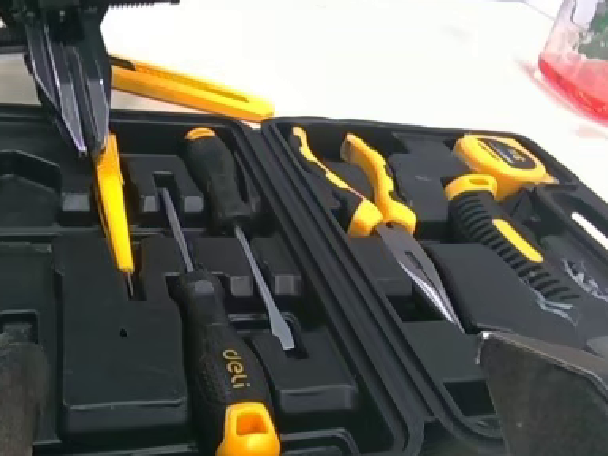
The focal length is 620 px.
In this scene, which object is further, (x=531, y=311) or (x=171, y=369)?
(x=531, y=311)

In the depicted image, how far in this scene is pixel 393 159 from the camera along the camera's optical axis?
0.355 m

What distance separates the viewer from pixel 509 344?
9.5 cm

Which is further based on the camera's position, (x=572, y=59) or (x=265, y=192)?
(x=572, y=59)

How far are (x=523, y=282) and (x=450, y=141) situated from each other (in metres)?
0.142

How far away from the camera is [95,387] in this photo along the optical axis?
182mm

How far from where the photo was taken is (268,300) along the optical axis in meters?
0.240

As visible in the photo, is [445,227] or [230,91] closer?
[445,227]

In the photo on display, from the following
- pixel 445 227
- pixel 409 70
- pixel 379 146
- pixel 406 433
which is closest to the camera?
pixel 406 433

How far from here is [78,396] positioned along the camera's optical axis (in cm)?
17.8

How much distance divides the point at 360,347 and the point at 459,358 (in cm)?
3.7

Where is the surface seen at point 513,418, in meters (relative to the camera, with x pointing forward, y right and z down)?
(0.093, 0.031, 0.028)

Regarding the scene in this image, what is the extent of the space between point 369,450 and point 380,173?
172 millimetres

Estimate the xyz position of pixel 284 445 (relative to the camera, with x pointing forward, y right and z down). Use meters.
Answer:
(0.194, -0.006, 0.069)

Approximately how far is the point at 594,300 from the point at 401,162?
12.2 cm

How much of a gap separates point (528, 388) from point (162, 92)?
362 mm

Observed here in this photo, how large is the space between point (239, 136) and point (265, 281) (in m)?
0.113

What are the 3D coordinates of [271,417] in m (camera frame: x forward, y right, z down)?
(0.189, -0.010, 0.059)

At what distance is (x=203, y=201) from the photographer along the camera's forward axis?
0.949 feet

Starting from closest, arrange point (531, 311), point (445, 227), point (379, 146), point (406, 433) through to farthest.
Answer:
point (406, 433)
point (531, 311)
point (445, 227)
point (379, 146)

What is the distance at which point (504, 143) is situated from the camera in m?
0.400

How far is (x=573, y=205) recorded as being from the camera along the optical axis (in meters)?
0.369

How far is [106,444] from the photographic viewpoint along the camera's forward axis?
177mm
